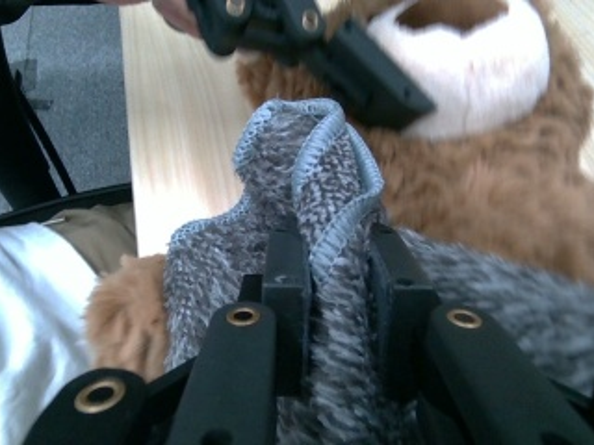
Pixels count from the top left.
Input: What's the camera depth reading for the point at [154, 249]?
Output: It's 21.9cm away.
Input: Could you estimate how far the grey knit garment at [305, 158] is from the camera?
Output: Approximately 10.7cm.
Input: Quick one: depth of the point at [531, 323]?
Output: The point at [531, 323] sits about 8.2cm away.
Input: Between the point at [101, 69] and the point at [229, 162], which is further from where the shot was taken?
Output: The point at [101, 69] is further away.
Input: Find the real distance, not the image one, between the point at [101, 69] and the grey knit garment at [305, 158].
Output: ~140.0cm
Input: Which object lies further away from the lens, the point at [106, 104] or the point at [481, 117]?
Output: Probably the point at [106, 104].
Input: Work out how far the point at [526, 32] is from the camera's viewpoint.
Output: Maybe 12.9cm.
